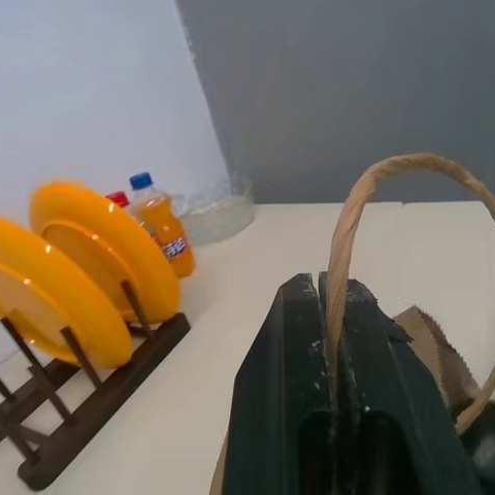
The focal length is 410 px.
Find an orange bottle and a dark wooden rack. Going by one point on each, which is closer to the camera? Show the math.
Orange bottle: pixel (151, 205), depth: about 51.6 cm
Dark wooden rack: pixel (45, 461), depth: about 32.3 cm
Depths: 32.3 < 51.6
Answer: dark wooden rack
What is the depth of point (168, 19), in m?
0.715
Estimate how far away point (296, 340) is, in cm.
6.7
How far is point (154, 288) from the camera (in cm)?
39.4
